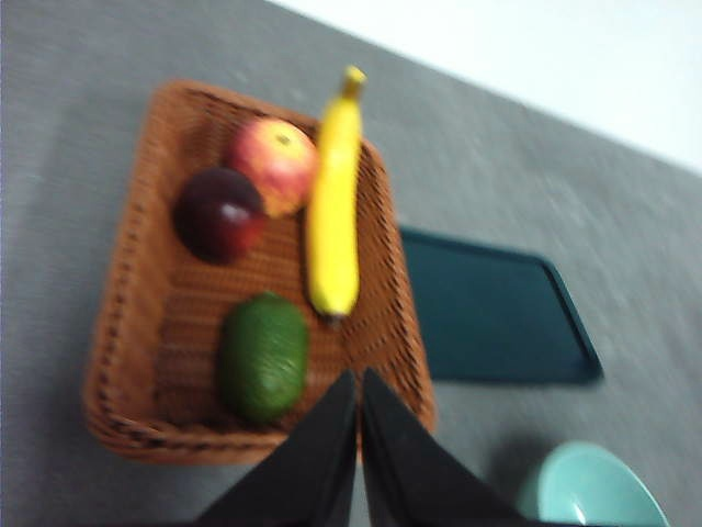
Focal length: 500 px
Operator: If you crop this photo a little at a time from the top edge, which of the red apple or the avocado gets cut off first?
Robot: the red apple
Operator: If an object at the centre and the brown wicker basket at (133, 331) were listed from right to left, would the brown wicker basket at (133, 331) be listed before or after the centre object?
Robot: after
Operator: Reading the image from its top edge downward, does the dark red-purple fruit at (217, 214) come before the avocado?
Robot: yes
Operator: In a pixel editor, which arrow, left or right, would you hold to drag a marker placed on the dark red-purple fruit at (217, 214) over to the yellow banana?
Robot: right
Operator: To wedge a folded napkin into the gap between the dark red-purple fruit at (217, 214) and the yellow banana, which side of the yellow banana should it go against, from the camera's view: left or right?
Robot: left
Operator: Which vertical rule-of-thirds line is the brown wicker basket at (133, 331) farther from: right or left?
Robot: right
